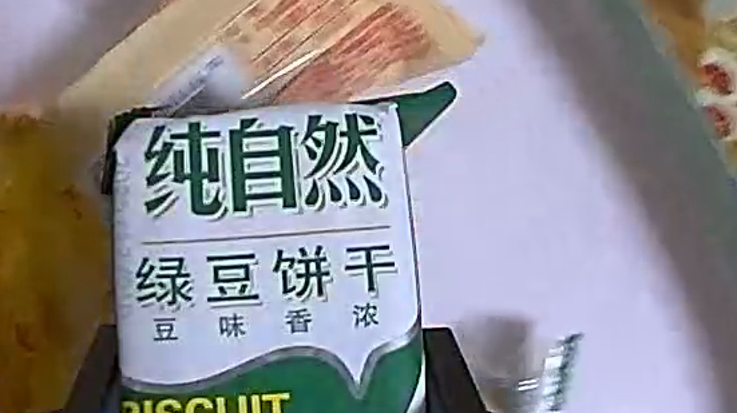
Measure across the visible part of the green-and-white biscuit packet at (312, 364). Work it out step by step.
Actual span: about 3.9 cm
Edges: (119, 370), (423, 361)
Span in the image = sqrt((423 - 119)^2 + (370 - 361)^2) = 304 px
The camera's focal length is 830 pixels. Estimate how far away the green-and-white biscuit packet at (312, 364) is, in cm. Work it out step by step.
Distance from the camera = focal length * actual span / span in the image = 830 * 3.9 / 304 = 10.6 cm
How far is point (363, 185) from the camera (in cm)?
10.9
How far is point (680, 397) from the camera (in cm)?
16.6
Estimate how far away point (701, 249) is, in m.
0.169
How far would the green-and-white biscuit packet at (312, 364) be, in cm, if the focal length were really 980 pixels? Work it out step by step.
Distance from the camera = focal length * actual span / span in the image = 980 * 3.9 / 304 = 12.6 cm
